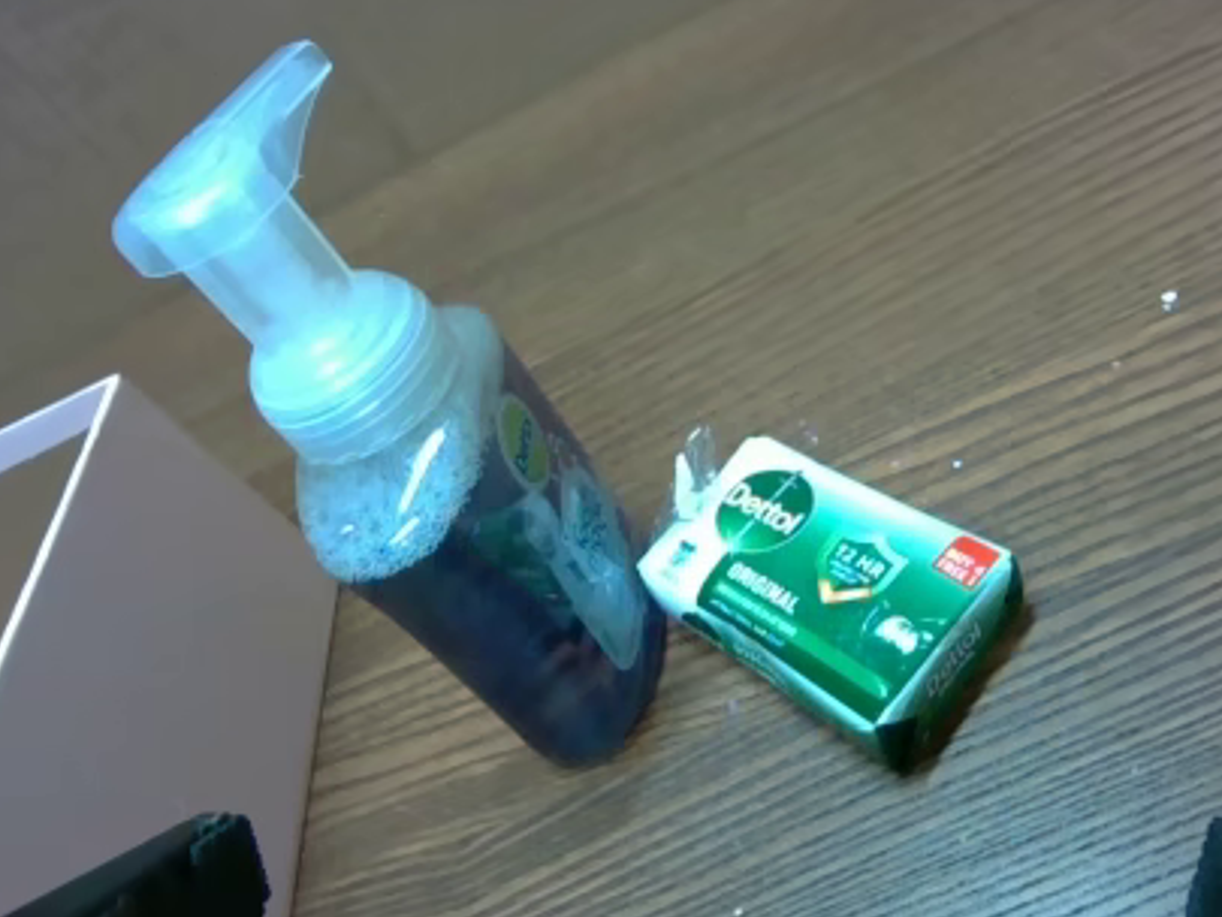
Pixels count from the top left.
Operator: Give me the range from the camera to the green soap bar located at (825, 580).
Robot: About 23.9 cm.
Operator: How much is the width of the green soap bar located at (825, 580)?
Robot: Approximately 5.4 cm.
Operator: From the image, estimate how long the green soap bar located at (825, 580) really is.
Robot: About 8.6 cm, I think.
